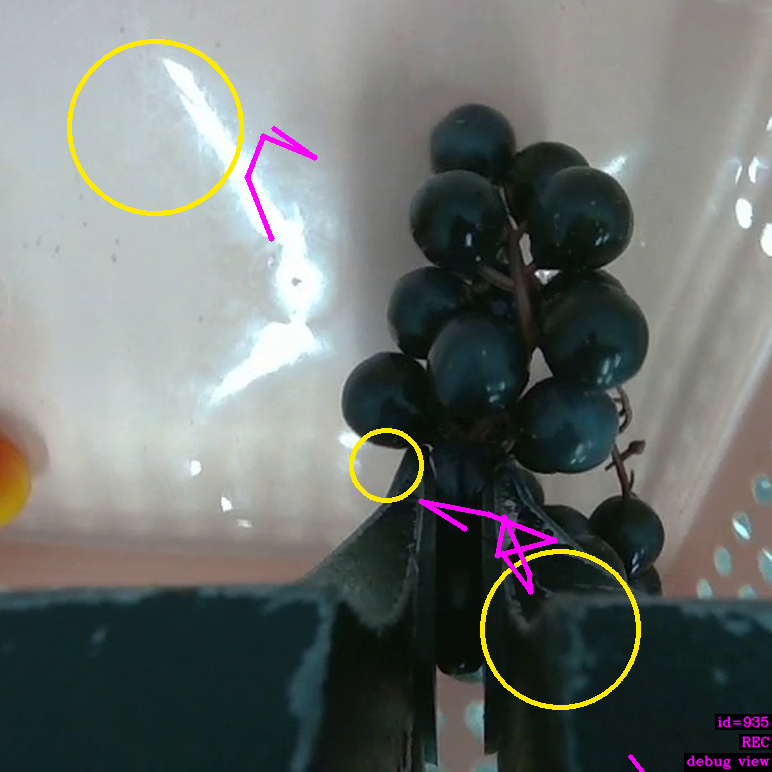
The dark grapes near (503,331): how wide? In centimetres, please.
That'd be about 1.7 centimetres.
